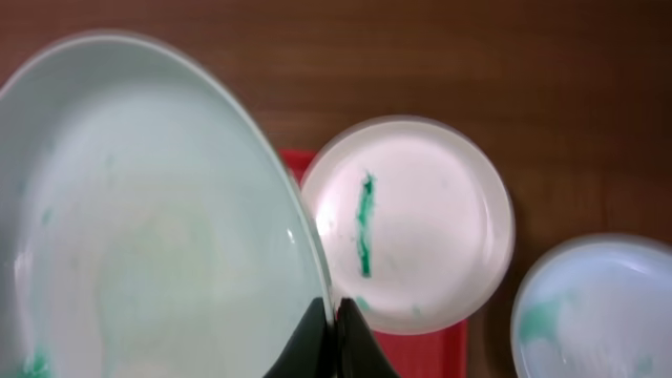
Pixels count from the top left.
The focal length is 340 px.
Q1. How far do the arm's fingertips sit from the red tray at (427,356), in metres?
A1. 0.235 metres

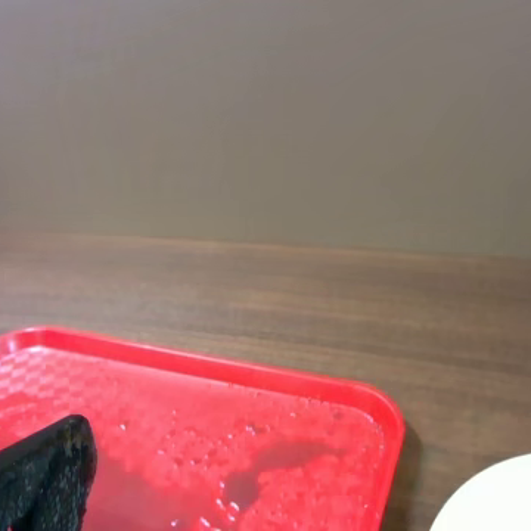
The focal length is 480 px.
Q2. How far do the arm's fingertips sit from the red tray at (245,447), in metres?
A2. 0.265 metres

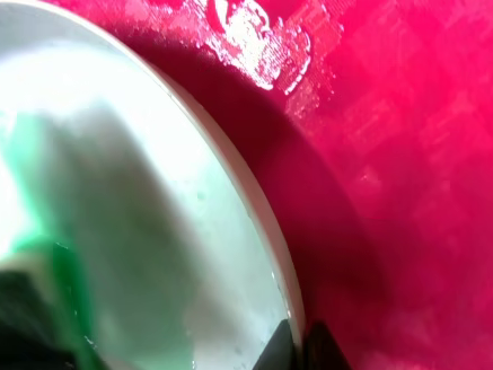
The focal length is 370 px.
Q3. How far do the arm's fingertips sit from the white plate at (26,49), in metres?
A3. 0.127 metres

